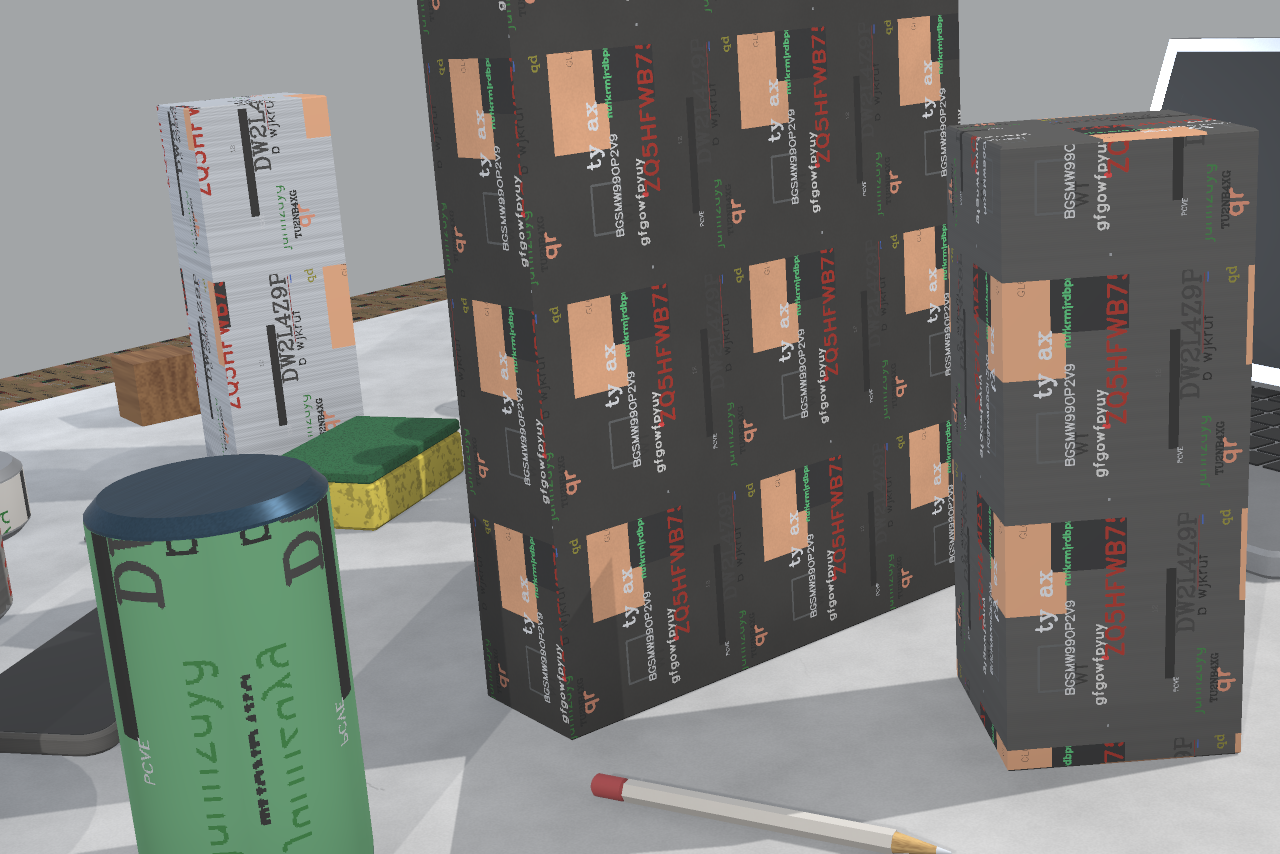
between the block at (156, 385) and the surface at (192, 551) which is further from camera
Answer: the block at (156, 385)
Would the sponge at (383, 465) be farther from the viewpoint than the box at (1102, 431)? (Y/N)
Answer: Y
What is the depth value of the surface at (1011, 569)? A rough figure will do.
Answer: 49 centimetres
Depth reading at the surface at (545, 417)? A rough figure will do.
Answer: 52 centimetres
